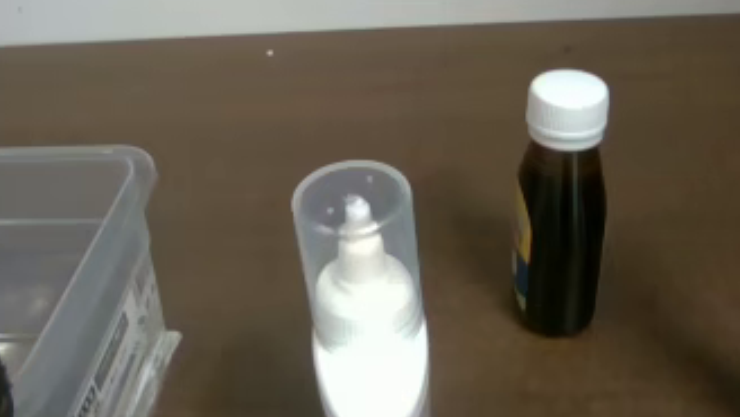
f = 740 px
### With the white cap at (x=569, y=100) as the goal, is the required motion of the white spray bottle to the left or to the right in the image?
right

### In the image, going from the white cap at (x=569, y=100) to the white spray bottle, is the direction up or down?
down

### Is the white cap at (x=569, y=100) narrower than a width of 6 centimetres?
yes

